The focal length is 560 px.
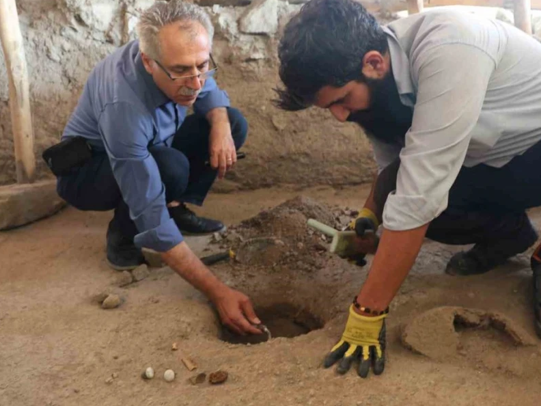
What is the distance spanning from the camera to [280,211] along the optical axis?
2.67 m

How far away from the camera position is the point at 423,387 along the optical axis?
148 centimetres

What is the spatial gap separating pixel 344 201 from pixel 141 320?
147 cm

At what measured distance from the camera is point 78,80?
128 inches

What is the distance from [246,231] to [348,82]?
124 cm

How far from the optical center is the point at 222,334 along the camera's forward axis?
2.10 meters

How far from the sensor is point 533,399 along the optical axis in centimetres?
143

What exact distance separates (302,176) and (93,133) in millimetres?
1294

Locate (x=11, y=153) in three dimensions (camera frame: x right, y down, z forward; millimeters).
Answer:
(-1459, -280, 3271)

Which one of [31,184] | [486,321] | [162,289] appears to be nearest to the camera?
[486,321]

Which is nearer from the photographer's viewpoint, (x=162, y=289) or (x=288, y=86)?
(x=288, y=86)

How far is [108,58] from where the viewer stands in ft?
7.32

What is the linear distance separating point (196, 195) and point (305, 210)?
53cm

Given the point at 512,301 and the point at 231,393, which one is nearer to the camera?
the point at 231,393

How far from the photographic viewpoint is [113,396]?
1579mm

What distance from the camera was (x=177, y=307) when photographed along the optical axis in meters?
2.05

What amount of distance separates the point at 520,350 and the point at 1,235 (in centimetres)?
240

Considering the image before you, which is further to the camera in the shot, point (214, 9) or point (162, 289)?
point (214, 9)

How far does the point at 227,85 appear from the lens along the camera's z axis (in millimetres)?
3258

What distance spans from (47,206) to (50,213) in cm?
7

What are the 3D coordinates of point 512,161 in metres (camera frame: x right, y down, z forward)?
(0.78, -0.13, 1.76)

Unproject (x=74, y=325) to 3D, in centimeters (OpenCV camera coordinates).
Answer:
(-67, 42, 197)

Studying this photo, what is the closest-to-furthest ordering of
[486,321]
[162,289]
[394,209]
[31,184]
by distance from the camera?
[394,209] → [486,321] → [162,289] → [31,184]
